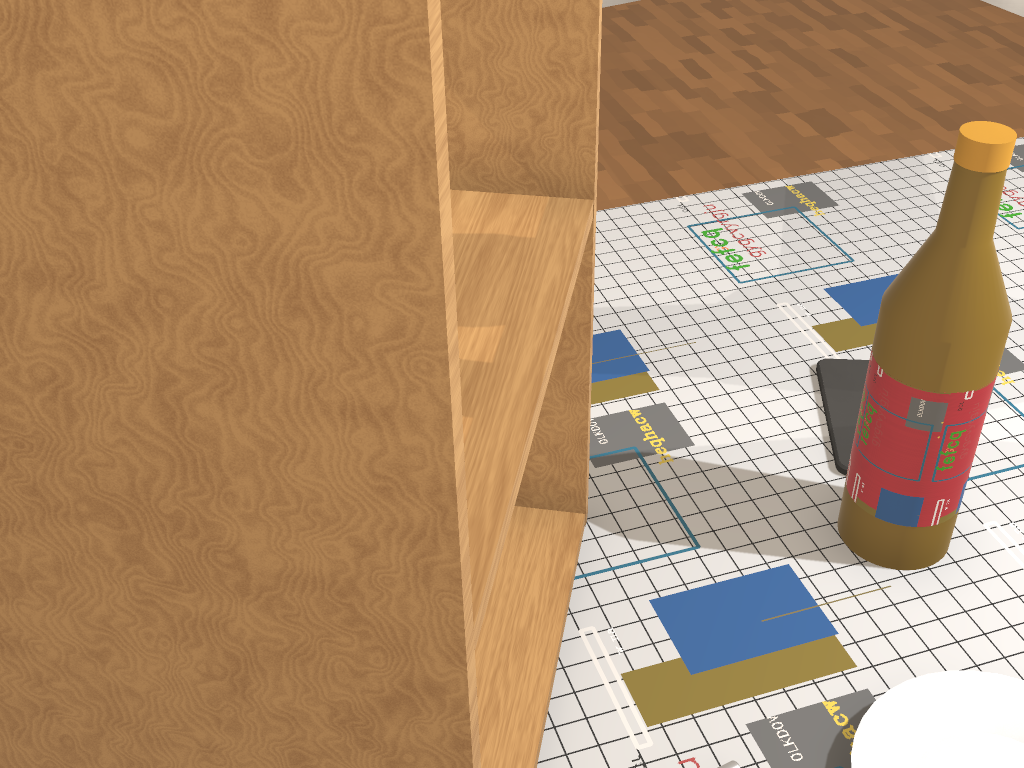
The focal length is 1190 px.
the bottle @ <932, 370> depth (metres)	0.706
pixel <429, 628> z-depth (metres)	0.409
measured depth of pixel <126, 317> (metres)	0.351
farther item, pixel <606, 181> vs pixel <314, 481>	pixel <606, 181>
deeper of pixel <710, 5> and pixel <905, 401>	pixel <710, 5>
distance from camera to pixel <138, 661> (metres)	0.451
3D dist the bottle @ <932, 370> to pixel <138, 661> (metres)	0.481
